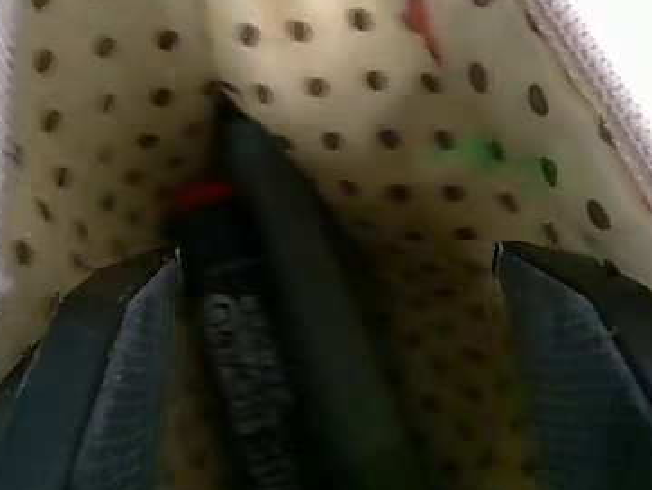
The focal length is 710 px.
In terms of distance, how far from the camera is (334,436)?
0.397 feet

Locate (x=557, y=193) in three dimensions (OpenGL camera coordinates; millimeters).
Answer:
(30, 7, -92)

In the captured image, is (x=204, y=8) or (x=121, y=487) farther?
(x=204, y=8)

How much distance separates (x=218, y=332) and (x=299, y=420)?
21 mm

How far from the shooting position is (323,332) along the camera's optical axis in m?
0.124

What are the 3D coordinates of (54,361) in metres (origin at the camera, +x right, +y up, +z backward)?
(-0.026, -0.011, -0.069)

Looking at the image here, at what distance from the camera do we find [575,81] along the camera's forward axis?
0.246 feet

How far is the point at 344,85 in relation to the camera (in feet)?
0.415

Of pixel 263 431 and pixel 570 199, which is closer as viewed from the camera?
pixel 570 199

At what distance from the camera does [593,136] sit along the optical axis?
0.076m

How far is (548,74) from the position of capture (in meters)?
0.079

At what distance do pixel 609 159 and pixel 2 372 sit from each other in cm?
6.6

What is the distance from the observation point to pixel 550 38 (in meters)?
0.075

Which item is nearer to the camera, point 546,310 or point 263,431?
point 546,310

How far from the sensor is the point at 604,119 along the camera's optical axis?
7.3 centimetres

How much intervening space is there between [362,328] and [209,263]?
1.18 inches

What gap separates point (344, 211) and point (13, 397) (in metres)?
0.079

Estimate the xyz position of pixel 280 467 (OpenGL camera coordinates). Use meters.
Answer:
(-0.008, -0.038, -0.124)

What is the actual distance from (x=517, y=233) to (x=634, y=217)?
0.038m

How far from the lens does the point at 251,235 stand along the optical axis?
0.437 ft

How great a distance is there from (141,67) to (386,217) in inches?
2.01
